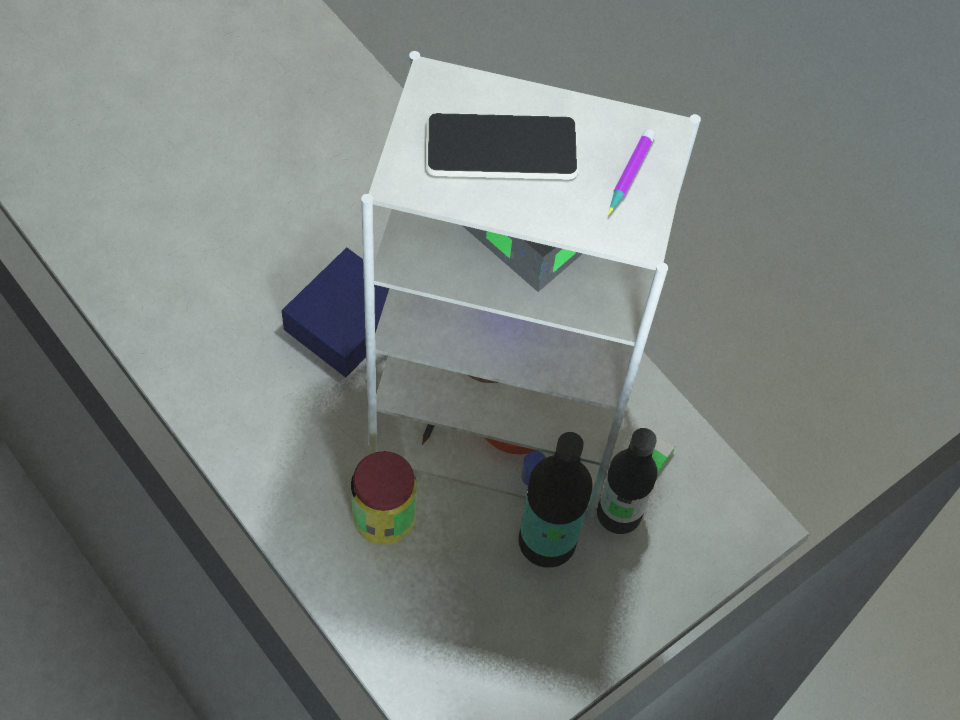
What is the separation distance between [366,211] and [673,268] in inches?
68.08

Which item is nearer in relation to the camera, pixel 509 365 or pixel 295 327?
pixel 509 365

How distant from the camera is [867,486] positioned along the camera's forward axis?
301.6cm

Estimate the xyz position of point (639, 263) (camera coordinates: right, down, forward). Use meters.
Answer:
(0.154, -0.093, 1.539)

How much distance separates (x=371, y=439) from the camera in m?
2.039

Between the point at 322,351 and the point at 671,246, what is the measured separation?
1264mm

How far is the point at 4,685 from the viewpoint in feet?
9.053

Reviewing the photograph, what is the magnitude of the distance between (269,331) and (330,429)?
6.80 inches

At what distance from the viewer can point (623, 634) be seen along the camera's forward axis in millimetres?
2019

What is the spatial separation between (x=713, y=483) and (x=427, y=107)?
2.482 ft

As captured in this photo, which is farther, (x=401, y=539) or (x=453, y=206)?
(x=401, y=539)

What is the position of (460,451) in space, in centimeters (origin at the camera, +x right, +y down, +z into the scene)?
(-2.6, 12.2, 211.7)

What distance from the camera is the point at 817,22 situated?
3.536 metres

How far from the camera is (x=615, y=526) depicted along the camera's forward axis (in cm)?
206.3

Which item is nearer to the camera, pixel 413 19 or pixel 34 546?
pixel 34 546

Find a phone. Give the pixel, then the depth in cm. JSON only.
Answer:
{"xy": [502, 146], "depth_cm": 158.2}

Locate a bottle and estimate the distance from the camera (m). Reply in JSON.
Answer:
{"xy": [629, 484], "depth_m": 1.952}

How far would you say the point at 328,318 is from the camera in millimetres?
2146

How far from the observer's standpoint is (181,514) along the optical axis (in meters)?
1.521
